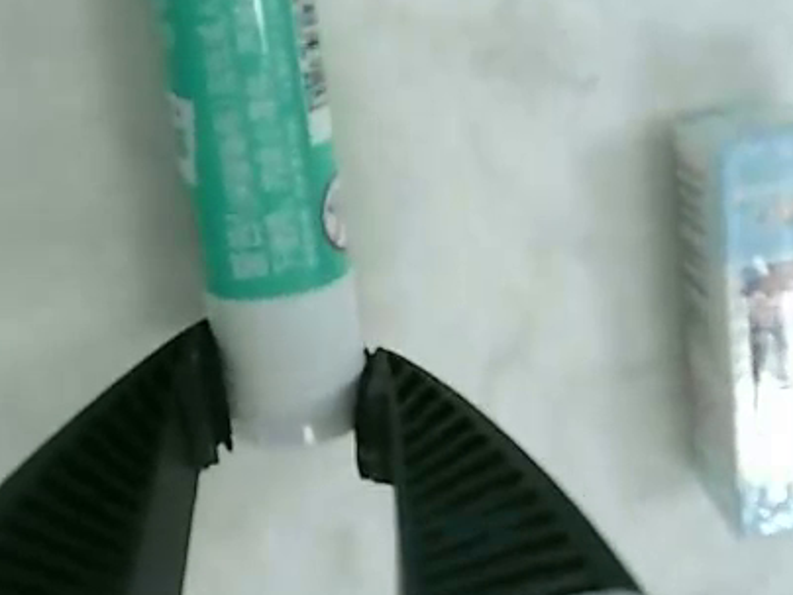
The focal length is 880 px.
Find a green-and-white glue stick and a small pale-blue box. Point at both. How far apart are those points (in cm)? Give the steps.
Green-and-white glue stick: at (252, 108), depth ≈ 11.1 cm
Small pale-blue box: at (756, 315), depth ≈ 11.6 cm
Difference in the image plane ≈ 7.1 cm
Depth difference = 11.6 − 11.1 = 0.5 cm
Distance = √(difference in the image plane² + depth difference²) = √(7.1² + 0.5²) = 7.1 cm
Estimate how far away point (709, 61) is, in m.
0.12
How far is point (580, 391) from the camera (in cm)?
13.0
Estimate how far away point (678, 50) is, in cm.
11.5
